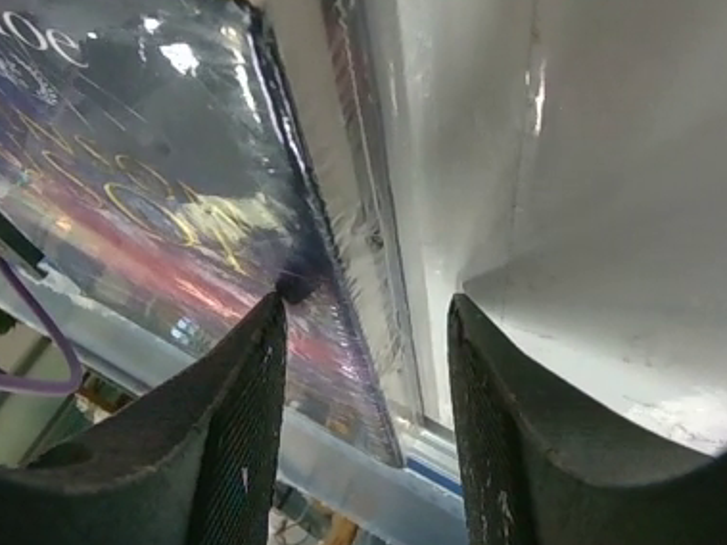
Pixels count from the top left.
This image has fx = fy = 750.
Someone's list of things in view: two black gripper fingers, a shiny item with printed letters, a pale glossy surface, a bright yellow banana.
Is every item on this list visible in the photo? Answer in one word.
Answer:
No
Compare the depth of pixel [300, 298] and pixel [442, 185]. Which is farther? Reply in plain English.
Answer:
Probably pixel [300, 298].
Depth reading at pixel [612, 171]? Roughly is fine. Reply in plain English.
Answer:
The camera is 9 centimeters from pixel [612, 171].
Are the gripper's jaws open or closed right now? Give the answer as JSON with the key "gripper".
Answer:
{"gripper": "open"}
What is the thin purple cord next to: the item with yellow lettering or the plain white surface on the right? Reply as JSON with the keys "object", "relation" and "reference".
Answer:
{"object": "thin purple cord", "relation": "next to", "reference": "item with yellow lettering"}
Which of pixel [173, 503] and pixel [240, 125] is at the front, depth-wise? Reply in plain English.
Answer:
Going with pixel [173, 503].
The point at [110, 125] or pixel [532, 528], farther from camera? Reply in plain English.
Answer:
I think the point at [110, 125].
